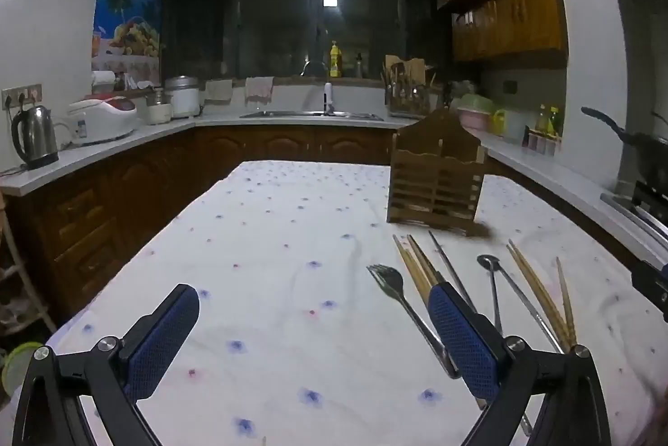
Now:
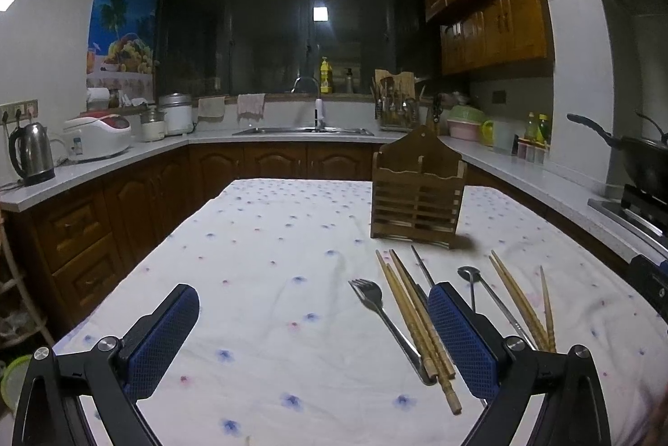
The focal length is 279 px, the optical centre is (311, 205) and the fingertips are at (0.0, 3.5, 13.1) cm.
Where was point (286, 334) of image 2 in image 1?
[303, 323]
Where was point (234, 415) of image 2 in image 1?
[248, 412]
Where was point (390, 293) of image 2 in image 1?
[410, 280]
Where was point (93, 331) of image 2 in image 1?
[93, 321]
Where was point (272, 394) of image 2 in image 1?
[289, 389]
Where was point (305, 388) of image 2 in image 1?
[324, 382]
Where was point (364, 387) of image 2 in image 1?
[387, 380]
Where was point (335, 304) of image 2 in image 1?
[353, 291]
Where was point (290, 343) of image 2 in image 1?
[308, 333]
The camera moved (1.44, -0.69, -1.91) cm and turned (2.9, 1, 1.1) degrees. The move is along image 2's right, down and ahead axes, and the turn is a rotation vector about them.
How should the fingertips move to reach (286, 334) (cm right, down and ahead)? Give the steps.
Same point in image 1: (303, 323)
Lens distortion: too large to triangulate
Depth ≈ 24.5 cm
Right of the camera ≈ -2.3 cm
Down from the camera ≈ 12.3 cm
Offset = (right, down, depth) − fingertips = (-2.3, 12.3, 24.5) − (0.0, 3.5, 13.1) = (-2.3, 8.8, 11.4) cm
Between the fingers? no
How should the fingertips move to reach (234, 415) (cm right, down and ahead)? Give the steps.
Same point in image 1: (248, 412)
Lens distortion: too large to triangulate
Depth ≈ 15.8 cm
Right of the camera ≈ -5.7 cm
Down from the camera ≈ 15.6 cm
Offset = (right, down, depth) − fingertips = (-5.7, 15.6, 15.8) − (0.0, 3.5, 13.1) = (-5.7, 12.1, 2.7) cm
Between the fingers? no
